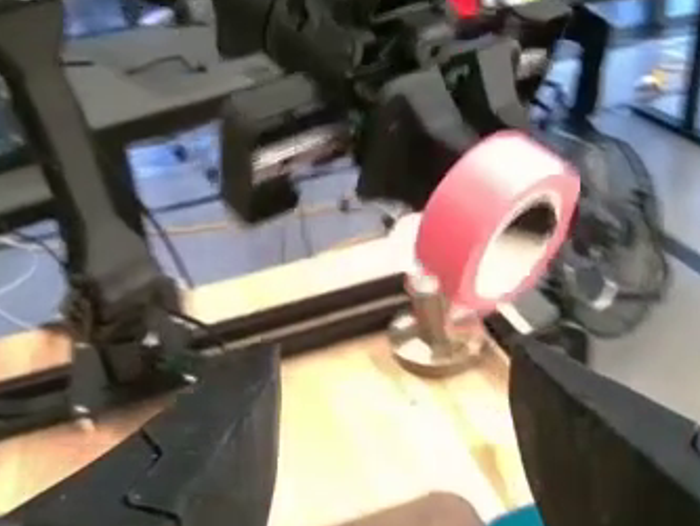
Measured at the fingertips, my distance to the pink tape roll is 13.1 centimetres.
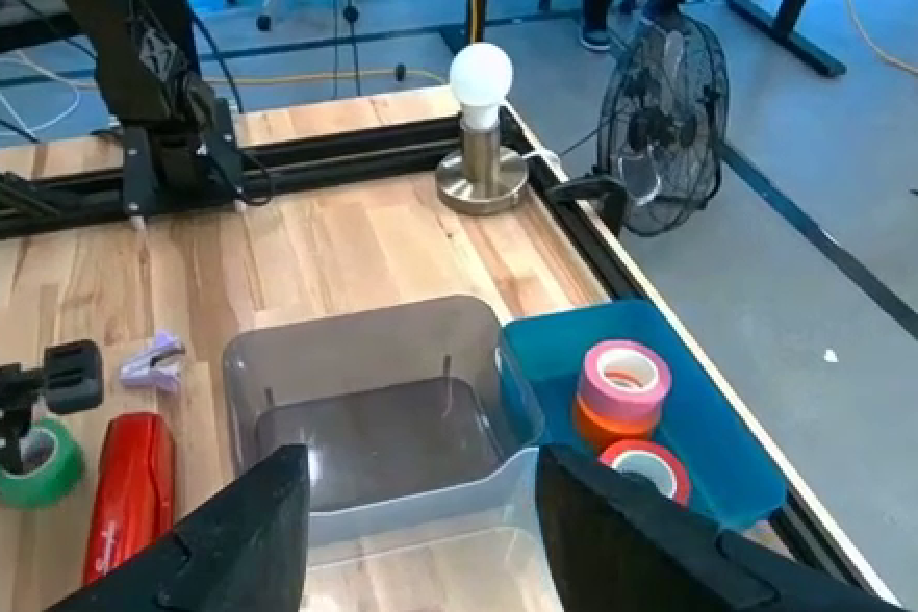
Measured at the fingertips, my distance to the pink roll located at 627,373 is 43.2 centimetres.
